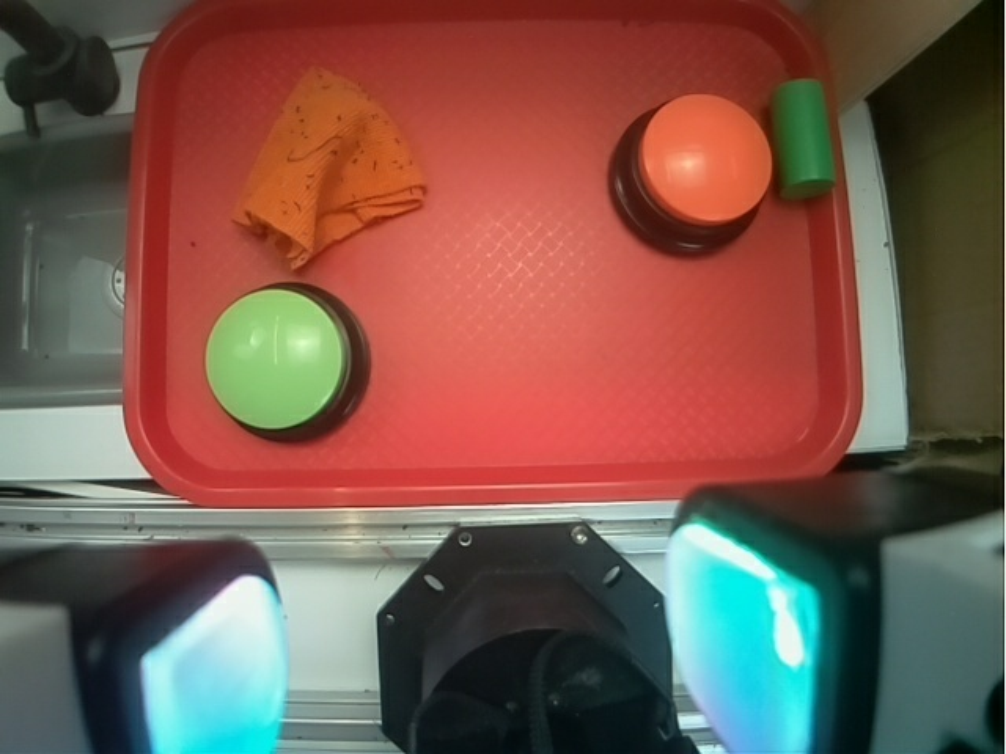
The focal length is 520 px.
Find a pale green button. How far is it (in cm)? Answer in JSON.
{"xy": [280, 357], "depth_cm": 26.1}
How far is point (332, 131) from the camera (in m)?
0.276
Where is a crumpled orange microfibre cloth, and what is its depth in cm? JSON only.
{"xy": [327, 165], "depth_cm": 27.4}
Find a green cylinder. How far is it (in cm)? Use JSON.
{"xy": [802, 135], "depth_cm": 28.1}
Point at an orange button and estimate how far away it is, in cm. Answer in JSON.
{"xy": [700, 165], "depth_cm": 26.8}
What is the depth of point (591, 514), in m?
0.290
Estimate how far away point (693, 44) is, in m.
0.308
